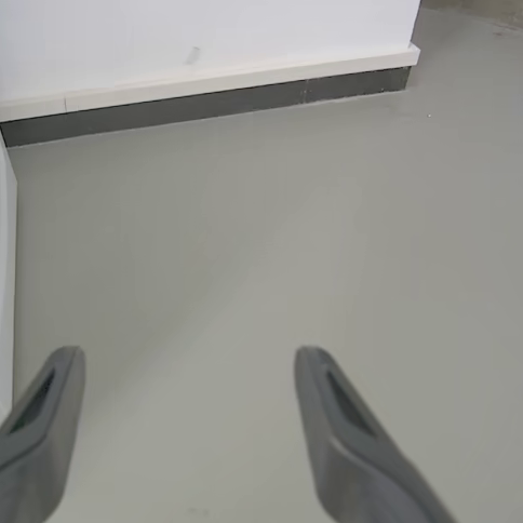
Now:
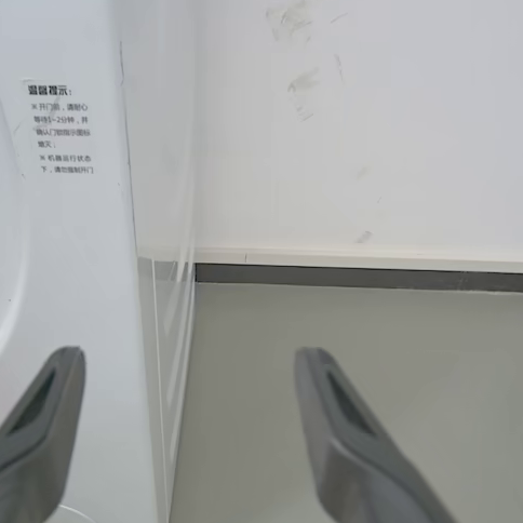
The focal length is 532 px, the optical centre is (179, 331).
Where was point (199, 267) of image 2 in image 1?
[6, 127]
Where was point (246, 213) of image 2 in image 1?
[47, 46]
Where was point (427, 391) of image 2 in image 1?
[281, 217]
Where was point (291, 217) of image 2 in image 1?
[101, 43]
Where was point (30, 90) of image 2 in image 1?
out of view
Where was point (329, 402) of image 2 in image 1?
on the gripper
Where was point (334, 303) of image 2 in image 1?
[174, 141]
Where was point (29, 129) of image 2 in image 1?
out of view
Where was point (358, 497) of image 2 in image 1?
on the gripper
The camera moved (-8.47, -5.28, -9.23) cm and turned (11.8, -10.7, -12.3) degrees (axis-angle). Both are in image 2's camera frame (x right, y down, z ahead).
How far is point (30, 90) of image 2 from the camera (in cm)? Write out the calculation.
Match in image 1: out of view, so can't triangulate
Estimated depth ≈ 26.7 cm
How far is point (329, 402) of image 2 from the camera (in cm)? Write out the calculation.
Match in image 1: it moves with the camera, so can't triangulate
Estimated depth ≈ 9.8 cm
